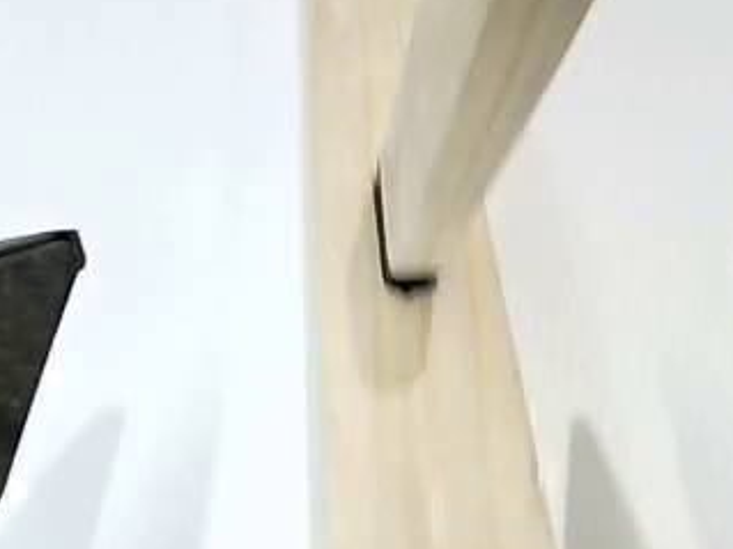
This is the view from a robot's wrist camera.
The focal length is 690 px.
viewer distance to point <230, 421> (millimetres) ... 145
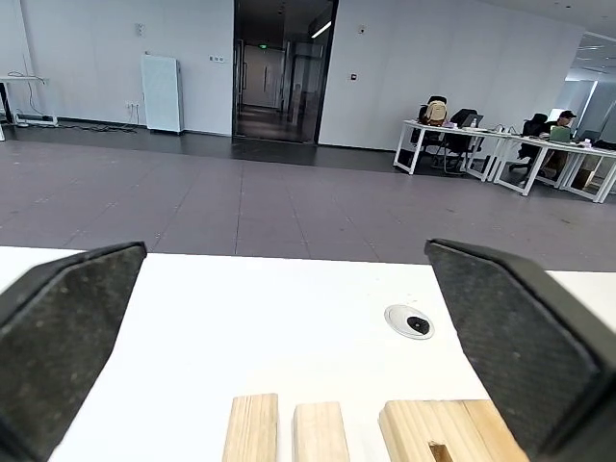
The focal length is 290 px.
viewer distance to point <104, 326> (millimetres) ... 75
